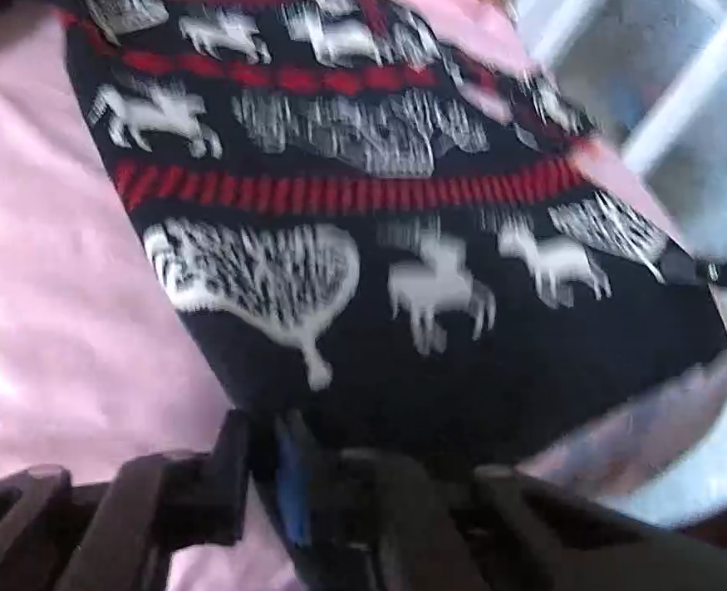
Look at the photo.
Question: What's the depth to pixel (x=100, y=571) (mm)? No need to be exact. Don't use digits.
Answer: Sixty-three millimetres.

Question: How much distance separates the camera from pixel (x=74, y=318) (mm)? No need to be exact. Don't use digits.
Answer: One hundred eighty-eight millimetres.

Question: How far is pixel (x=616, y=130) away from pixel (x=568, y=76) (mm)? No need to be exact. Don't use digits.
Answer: One hundred fifteen millimetres.

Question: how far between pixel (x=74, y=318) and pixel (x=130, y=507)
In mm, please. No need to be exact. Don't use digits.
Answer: One hundred twenty-six millimetres.

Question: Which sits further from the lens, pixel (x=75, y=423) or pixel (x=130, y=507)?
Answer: Pixel (x=75, y=423).

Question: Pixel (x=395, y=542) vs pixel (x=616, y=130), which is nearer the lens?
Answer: Pixel (x=395, y=542).

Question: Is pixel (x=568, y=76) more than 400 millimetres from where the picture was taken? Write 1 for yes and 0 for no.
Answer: 1

